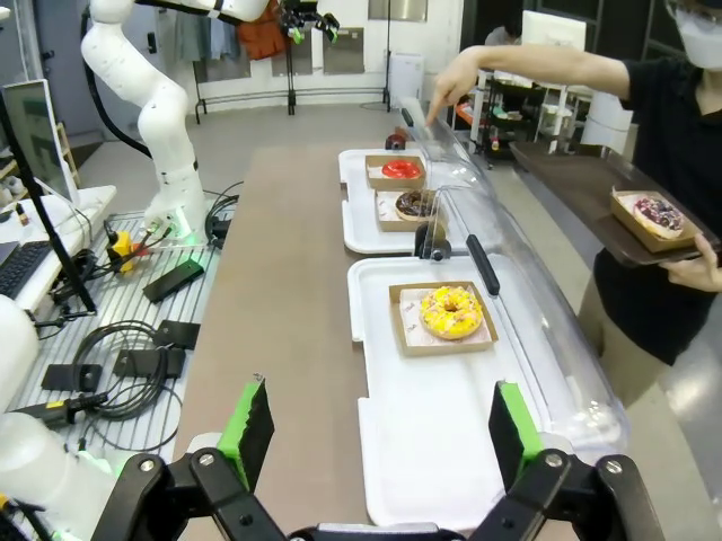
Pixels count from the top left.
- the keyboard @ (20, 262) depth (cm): 82.4
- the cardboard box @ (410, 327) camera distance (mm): 613
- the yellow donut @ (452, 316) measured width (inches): 3.6
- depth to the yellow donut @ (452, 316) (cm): 58.7
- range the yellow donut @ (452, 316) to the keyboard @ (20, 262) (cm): 108.2
